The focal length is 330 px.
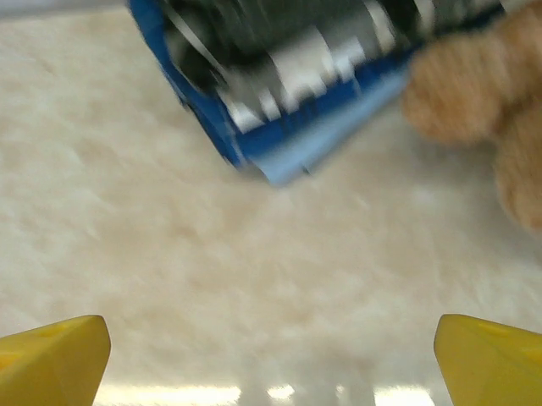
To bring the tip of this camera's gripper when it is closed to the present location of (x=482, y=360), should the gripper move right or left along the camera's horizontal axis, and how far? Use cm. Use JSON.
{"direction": "right", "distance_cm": 4.7}

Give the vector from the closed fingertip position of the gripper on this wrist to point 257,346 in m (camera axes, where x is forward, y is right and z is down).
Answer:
(0.138, -0.010, 0.062)

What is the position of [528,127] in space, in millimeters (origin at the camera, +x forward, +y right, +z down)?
(202, 157, -49)

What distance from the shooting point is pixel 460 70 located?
18.7cm

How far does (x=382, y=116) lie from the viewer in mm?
313

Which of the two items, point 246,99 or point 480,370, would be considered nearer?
point 480,370

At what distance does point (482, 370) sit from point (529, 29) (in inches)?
9.25

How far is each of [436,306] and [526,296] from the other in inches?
2.41

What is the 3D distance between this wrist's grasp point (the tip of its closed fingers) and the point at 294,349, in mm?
150

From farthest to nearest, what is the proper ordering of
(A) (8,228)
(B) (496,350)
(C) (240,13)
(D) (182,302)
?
(A) (8,228) > (D) (182,302) > (C) (240,13) > (B) (496,350)

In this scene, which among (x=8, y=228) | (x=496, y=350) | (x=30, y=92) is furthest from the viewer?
(x=30, y=92)

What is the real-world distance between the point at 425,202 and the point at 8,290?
13.78 inches

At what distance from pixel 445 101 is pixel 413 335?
15.2 cm

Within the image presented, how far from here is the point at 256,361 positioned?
0.227 m

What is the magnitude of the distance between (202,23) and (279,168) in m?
0.117

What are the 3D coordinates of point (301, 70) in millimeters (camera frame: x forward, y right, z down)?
(229, 21, -94)

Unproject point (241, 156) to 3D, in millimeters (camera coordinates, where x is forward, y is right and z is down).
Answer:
(261, -23, -40)

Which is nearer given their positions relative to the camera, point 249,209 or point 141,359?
point 141,359

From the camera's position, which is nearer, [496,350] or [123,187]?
[496,350]

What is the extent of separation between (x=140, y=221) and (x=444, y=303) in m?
0.249

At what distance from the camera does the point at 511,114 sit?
0.229m

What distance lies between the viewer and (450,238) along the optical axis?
0.827ft

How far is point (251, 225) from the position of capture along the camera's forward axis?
0.276 m

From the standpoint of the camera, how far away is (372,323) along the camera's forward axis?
0.230 meters

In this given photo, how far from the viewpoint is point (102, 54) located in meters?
0.409

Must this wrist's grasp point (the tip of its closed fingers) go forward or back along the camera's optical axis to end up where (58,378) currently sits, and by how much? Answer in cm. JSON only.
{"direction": "back", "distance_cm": 2.1}

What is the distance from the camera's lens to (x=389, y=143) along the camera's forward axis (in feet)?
0.983
